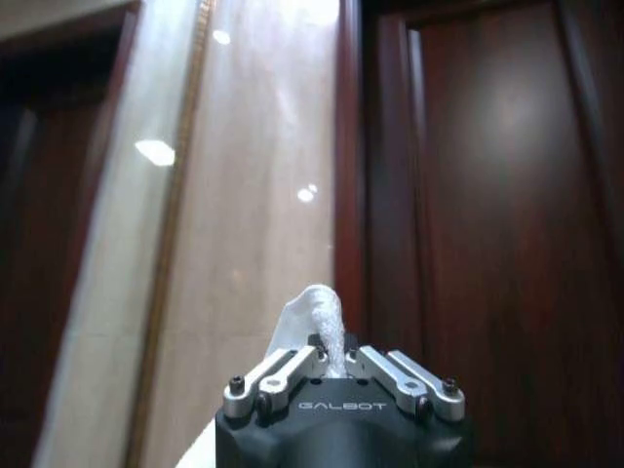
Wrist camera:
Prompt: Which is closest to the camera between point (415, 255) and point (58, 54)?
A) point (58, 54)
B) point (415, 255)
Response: B

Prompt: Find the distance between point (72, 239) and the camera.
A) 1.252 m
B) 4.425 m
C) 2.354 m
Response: A

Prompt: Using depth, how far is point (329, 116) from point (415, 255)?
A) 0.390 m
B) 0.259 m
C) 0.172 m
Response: A

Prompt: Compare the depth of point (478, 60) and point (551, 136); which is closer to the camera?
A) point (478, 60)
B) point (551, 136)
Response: B

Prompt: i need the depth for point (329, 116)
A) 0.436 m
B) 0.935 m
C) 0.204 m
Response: B

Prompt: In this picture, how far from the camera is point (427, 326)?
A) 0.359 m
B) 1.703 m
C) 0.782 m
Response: C

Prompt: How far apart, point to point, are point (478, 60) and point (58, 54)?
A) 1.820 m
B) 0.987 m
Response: A

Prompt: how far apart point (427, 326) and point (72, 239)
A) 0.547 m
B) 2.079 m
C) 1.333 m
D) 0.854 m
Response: C

